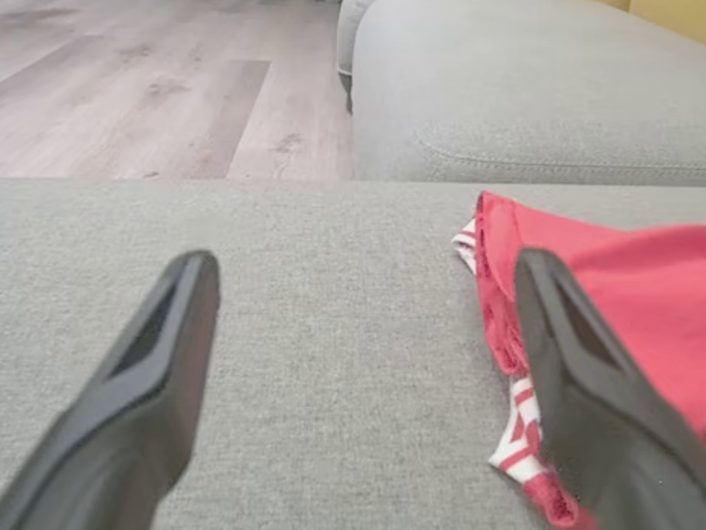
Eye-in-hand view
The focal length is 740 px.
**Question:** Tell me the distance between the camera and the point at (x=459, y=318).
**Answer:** around 323 mm

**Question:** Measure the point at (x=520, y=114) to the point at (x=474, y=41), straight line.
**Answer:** around 307 mm

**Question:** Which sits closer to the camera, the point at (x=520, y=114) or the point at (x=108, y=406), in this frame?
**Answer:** the point at (x=108, y=406)

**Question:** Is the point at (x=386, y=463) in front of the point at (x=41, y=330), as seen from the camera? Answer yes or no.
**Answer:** yes

